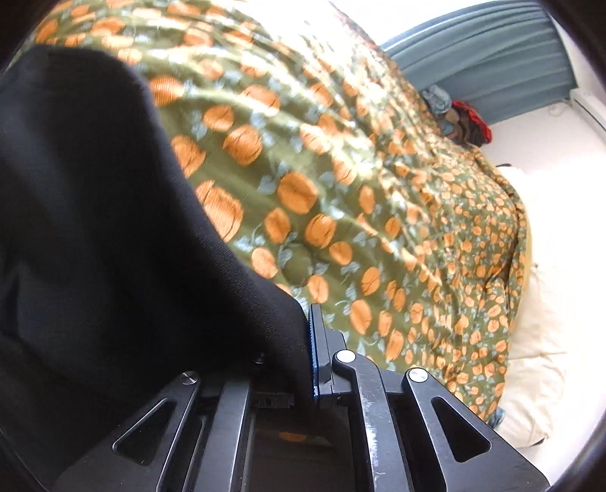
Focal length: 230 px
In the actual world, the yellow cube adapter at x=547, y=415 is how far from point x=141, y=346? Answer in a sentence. The camera can't see the yellow cube adapter from here.
Measure the straight-line distance from the bed at x=341, y=170 to point x=456, y=176. Tell me briefly. Just about 84.1 cm.
